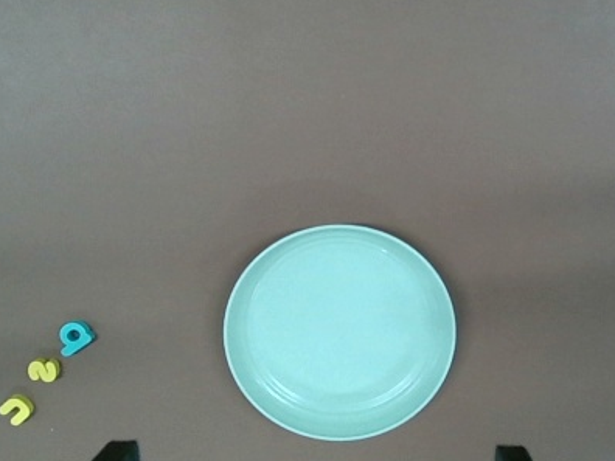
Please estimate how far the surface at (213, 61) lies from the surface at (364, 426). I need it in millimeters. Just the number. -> 339
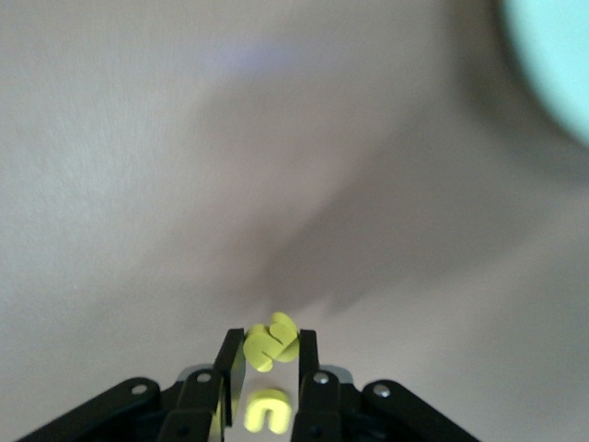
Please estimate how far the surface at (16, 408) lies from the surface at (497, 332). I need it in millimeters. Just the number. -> 279
